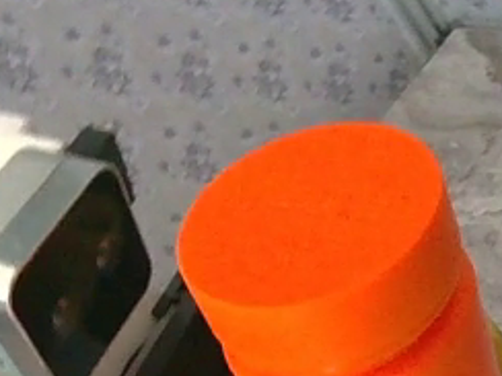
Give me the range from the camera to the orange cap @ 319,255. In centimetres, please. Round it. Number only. 13
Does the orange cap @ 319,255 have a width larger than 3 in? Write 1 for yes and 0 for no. 0
